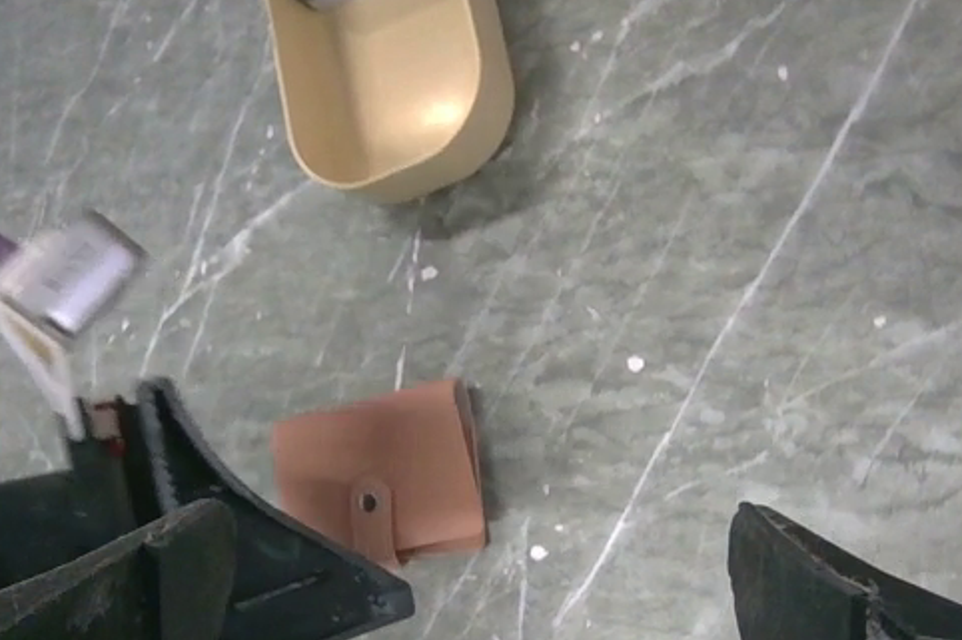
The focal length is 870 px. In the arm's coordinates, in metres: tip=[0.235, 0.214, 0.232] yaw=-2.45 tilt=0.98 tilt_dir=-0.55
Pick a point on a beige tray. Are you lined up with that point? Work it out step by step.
Beige tray: pixel (388, 62)
Going straight down, the gripper lands at: (745, 481)
Error right in the picture ≈ -0.168 m
Error up in the picture ≈ 0.204 m
Picture right, in the arm's axes = (cos(yaw), sin(yaw)) = (cos(-2.45), sin(-2.45)) = (-0.770, -0.638)
Picture up, in the arm's axes = (-sin(yaw), cos(yaw)) = (0.638, -0.770)
Move = error right × picture right + error up × picture up = -0.168 × (-0.770, -0.638) + 0.204 × (0.638, -0.770) = (0.260, -0.050) m
Target = tip + move = (0.235, 0.214) + (0.260, -0.050) = (0.495, 0.164) m
Distance to move = √(0.260² + (-0.050)²) = 0.265 m
Lined up (within 0.02 m)? 0.265 ≥ 0.02, so no
